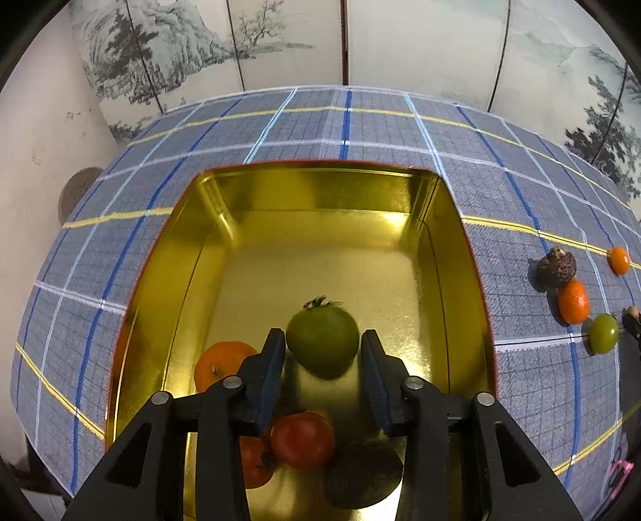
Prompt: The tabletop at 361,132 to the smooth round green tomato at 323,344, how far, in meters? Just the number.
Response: 0.259

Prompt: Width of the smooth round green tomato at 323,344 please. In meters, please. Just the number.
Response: 0.036

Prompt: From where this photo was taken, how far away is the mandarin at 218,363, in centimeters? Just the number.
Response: 10.3

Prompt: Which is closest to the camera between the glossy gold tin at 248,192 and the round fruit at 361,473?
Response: round fruit

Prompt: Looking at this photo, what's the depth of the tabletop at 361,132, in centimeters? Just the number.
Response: 26.3

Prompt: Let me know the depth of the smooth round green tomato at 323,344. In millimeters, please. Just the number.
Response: 105

